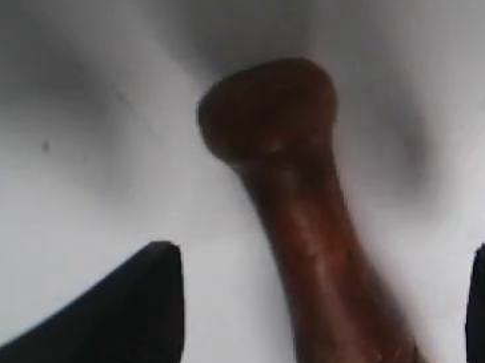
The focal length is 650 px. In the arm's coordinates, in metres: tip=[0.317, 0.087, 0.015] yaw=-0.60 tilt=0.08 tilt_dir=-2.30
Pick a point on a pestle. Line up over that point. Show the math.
Pestle: pixel (327, 301)
Where the gripper would land: (325, 312)
Offset right in the picture ~ 0.000 m
Offset up in the picture ~ 0.001 m
Picture right, in the arm's axes = (cos(yaw), sin(yaw)) = (cos(-0.60), sin(-0.60)) = (0.825, -0.565)
Picture up, in the arm's axes = (-sin(yaw), cos(yaw)) = (0.565, 0.825)
Move = offset right * picture right + offset up * picture up = 0.000 * (0.825, -0.565) + 0.001 * (0.565, 0.825) = (0.001, 0.001) m
Target = tip + move = (0.317, 0.087) + (0.001, 0.001) = (0.318, 0.088) m
Distance to move = sqrt(0.001**2 + 0.001**2) = 0.001 m
Lined up before moving (within 0.02 m)? 0.001 < 0.02, so yes
